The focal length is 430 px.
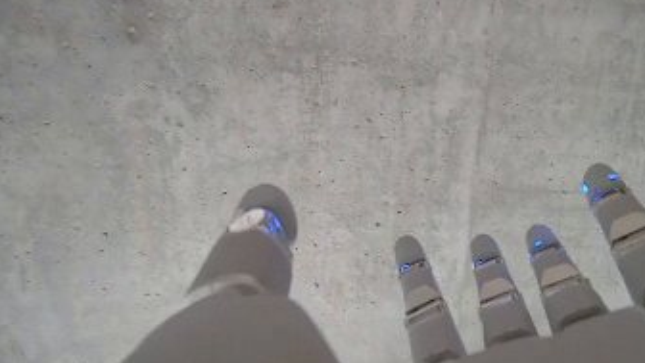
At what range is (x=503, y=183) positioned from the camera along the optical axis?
36.60 inches

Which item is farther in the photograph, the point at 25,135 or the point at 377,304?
the point at 377,304

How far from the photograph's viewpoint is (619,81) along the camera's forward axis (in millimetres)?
885

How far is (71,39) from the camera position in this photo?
0.85m

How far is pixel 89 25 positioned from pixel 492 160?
2.584ft

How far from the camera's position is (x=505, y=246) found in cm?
96.4

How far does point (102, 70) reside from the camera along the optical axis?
863 millimetres

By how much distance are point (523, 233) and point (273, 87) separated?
640 millimetres

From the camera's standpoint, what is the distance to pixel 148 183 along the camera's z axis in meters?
0.91

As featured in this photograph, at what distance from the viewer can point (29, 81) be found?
86.6cm

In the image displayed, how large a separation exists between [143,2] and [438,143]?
583mm

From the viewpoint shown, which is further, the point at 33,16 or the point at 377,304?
the point at 377,304

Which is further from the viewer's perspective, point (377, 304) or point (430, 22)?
point (377, 304)

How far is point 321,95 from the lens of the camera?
87.9 cm

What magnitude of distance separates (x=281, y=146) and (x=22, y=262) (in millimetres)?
524

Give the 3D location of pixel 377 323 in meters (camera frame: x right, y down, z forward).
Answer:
(0.133, 0.315, 0.995)

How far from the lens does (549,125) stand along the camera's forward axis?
0.90 metres

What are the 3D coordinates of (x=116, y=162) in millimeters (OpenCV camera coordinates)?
(-369, -26, 899)

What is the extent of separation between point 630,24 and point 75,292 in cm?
127.7

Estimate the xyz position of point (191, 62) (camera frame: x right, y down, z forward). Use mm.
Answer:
(-224, -192, 862)

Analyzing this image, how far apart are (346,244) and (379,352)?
277 mm
